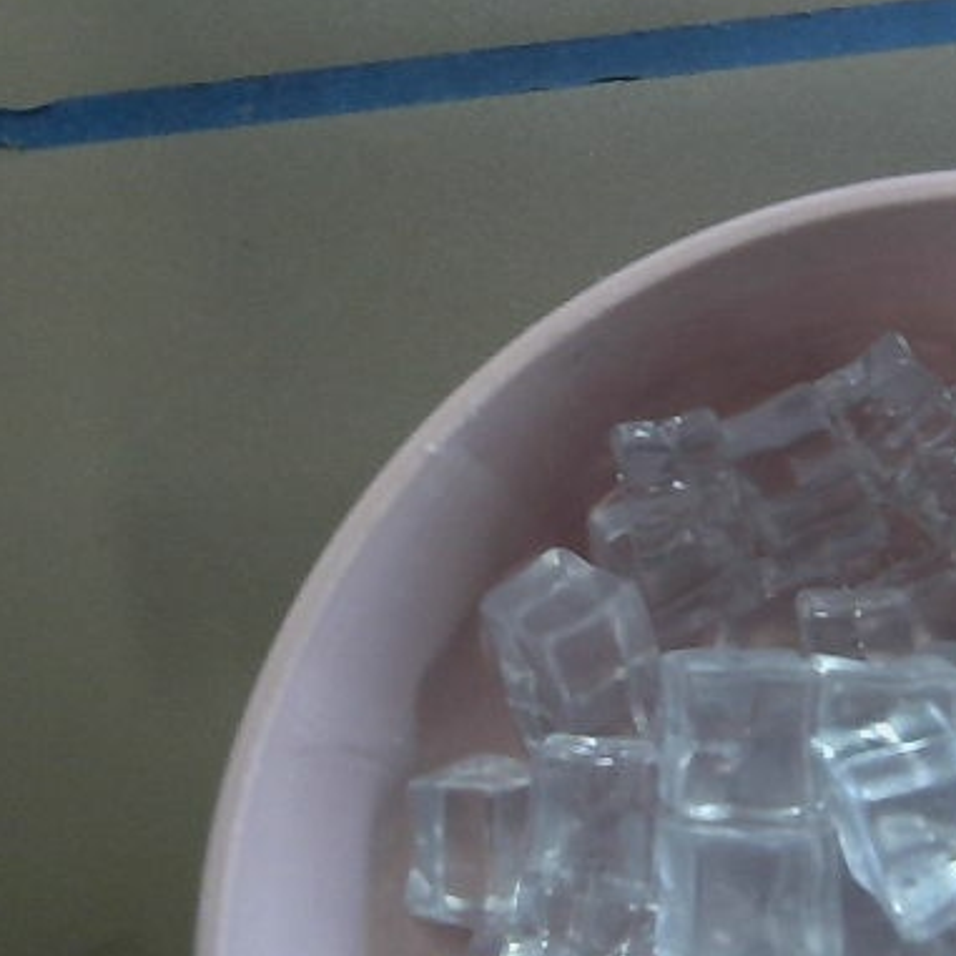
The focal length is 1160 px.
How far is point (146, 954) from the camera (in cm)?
23.9
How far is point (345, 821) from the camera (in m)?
0.177
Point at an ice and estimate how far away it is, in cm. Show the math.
Pixel: (470, 804)
Endpoints: (463, 925), (470, 757)
Size in the image = sqrt((470 - 463)^2 + (925 - 757)^2) = 168 px
True size: about 2.7 cm
Depth = focal length * true size / size in the image = 1160 * 2.7 / 168 = 18.6 cm
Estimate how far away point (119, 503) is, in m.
0.242
